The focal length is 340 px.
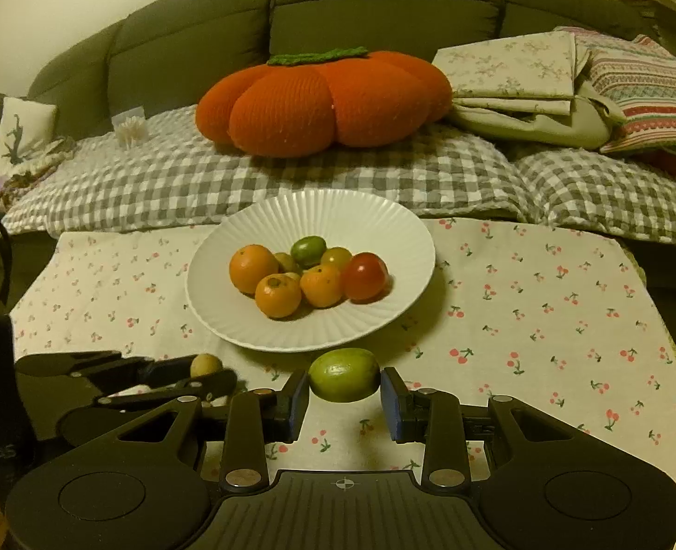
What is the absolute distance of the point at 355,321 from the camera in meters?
0.236

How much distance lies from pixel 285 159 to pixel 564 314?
1.144ft

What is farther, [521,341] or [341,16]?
[341,16]

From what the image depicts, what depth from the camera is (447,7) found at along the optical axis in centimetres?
60.4

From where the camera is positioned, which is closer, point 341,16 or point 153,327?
point 153,327

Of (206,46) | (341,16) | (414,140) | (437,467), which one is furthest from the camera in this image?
(206,46)

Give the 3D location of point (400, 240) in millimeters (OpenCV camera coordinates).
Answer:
(55, -31, 303)

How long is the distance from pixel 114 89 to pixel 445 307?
3.775 feet

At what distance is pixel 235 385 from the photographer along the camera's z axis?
0.737ft

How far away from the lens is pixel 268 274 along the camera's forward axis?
271mm

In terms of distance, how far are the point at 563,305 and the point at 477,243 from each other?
4.16 inches

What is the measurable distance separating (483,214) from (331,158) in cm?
18.8

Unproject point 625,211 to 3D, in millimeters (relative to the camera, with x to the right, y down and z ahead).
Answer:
(356, -85, 319)

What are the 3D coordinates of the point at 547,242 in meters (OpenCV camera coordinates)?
(0.212, -0.035, 0.307)

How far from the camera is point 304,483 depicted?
0.182 feet

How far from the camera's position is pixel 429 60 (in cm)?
66.9

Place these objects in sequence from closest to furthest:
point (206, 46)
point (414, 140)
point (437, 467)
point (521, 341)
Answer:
point (437, 467)
point (521, 341)
point (414, 140)
point (206, 46)

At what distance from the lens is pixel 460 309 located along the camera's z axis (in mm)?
272

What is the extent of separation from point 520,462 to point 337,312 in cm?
21.2

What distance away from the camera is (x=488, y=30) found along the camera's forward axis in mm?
605

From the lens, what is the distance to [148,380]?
0.664 feet

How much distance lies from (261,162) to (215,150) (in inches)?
3.33

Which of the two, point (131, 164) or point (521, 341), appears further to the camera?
point (131, 164)
